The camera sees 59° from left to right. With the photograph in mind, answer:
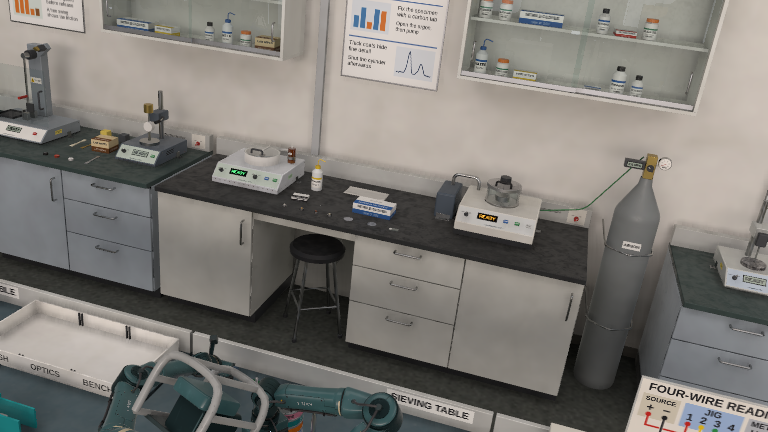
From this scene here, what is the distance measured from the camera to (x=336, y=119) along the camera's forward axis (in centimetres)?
417.6

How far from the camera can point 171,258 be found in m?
3.997

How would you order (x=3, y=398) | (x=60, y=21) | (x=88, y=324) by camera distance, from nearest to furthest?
(x=3, y=398) < (x=88, y=324) < (x=60, y=21)

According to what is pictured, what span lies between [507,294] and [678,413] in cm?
150.1

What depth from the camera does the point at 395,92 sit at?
400.8 cm

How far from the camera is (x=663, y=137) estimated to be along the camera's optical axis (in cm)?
366.6

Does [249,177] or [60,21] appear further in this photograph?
[60,21]

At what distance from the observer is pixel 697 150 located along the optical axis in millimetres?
3640

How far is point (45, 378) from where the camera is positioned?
2.269 metres

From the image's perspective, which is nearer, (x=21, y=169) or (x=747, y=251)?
(x=747, y=251)

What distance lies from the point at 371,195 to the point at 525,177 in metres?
0.913

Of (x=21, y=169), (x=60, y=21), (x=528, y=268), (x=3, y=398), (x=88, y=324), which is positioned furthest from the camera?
(x=60, y=21)

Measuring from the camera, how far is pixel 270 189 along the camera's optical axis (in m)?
3.858

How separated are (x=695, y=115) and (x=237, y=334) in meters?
2.743

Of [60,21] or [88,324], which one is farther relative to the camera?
[60,21]

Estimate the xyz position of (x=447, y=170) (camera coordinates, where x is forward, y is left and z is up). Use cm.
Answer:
(408.5, -38.5, 27.6)

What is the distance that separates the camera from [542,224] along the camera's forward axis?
3.886 metres

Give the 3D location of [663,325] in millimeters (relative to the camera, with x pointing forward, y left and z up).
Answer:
(3527, -1462, -573)

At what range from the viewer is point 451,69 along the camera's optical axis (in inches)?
152.21

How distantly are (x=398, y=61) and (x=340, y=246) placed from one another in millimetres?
1128

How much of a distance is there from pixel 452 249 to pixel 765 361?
156.6 cm

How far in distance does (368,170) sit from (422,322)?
1.045 meters

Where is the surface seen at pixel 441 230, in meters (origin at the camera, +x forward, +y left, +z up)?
(3.657, -0.312, -0.079)
